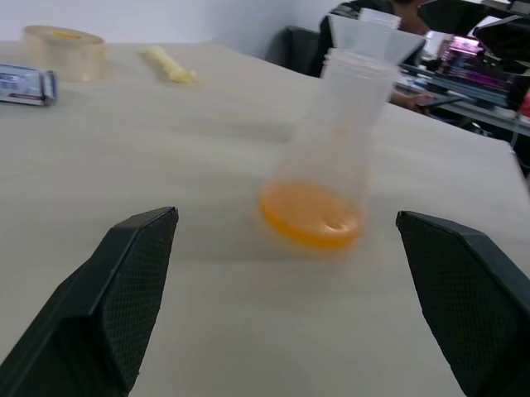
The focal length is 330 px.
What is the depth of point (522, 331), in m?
0.057
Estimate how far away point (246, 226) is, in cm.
24.0
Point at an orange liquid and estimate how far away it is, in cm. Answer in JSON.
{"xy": [313, 215], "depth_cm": 24.9}
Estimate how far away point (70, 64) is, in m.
0.422
